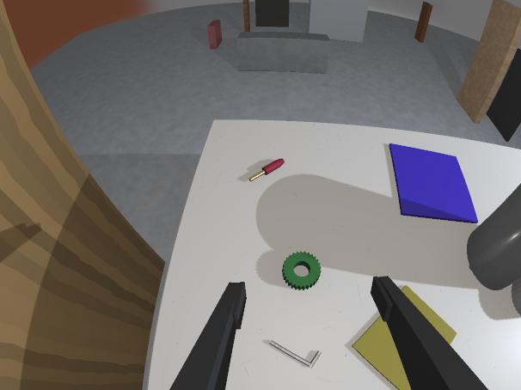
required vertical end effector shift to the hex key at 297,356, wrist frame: Down 9 cm
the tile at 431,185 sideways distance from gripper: Right 15 cm
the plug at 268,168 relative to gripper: Left 3 cm, up 2 cm, forward 16 cm
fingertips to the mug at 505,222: 18 cm
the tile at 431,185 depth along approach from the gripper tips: 15 cm
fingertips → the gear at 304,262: 9 cm
